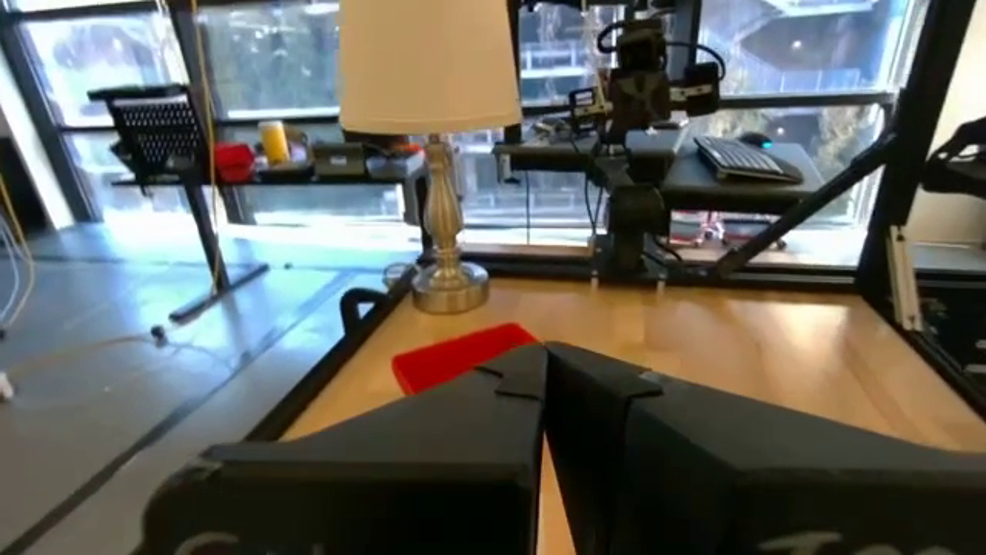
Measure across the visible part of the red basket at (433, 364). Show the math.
Actual size ≈ 16.4 cm
Edge pixels: (396, 378), (529, 333)
Size in the image = √((529 − 396)² + (378 − 333)²) = 140 px
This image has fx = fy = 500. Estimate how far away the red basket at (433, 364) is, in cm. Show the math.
Distance = focal length × actual size ÷ size in the image = 500 × 16.4 ÷ 140 = 58.6 cm
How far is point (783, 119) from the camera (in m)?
3.565
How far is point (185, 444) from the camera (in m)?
1.845
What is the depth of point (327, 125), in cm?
372.4
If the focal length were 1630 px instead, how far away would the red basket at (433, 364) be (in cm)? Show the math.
Distance = focal length × actual size ÷ size in the image = 1630 × 16.4 ÷ 140 = 190.9 cm
